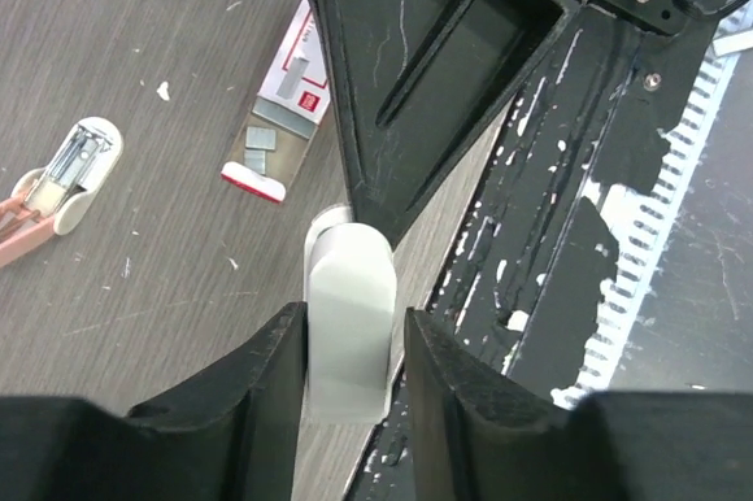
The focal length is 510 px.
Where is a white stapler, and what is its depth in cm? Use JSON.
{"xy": [351, 287], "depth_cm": 12.7}
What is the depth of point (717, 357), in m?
0.334
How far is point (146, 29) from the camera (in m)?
0.289
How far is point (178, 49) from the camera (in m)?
0.291
